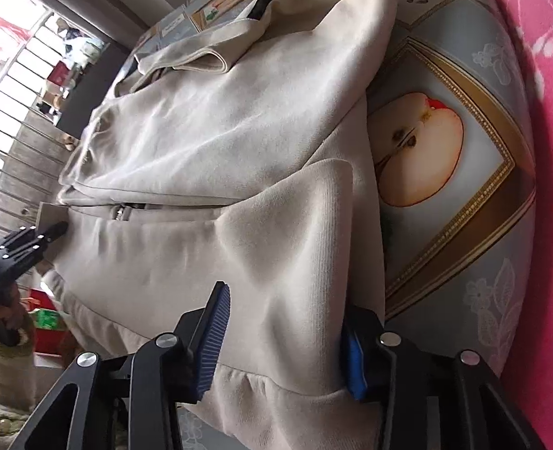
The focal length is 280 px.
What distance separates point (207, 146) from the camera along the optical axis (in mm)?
171

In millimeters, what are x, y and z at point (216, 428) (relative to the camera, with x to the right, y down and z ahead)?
(-33, 114, 123)

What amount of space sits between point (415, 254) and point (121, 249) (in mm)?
221

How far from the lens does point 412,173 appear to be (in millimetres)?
121

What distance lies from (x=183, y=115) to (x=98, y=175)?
0.506 ft

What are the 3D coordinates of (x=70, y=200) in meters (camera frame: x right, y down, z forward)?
(-0.297, -0.034, 0.320)

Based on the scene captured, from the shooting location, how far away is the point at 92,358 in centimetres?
6.4

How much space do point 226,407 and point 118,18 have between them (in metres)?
1.897

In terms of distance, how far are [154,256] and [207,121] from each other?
0.111 m

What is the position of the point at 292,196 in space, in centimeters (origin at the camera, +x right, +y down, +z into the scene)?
(0.7, -1.2, 12.0)

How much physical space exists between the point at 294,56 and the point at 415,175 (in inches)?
5.14

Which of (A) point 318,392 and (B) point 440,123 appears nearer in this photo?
(A) point 318,392

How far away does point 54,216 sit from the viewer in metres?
0.306

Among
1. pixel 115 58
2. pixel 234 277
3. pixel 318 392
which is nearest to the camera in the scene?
pixel 318 392

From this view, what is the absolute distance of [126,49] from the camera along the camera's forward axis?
1.199m

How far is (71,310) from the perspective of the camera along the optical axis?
0.207m

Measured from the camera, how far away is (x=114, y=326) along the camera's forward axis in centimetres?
18.0

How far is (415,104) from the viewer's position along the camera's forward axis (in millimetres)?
129

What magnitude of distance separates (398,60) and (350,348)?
0.538 feet

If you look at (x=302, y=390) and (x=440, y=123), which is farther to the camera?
(x=440, y=123)

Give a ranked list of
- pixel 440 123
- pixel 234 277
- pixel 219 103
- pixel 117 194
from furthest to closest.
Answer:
pixel 117 194, pixel 219 103, pixel 234 277, pixel 440 123

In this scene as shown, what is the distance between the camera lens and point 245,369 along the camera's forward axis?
0.397ft
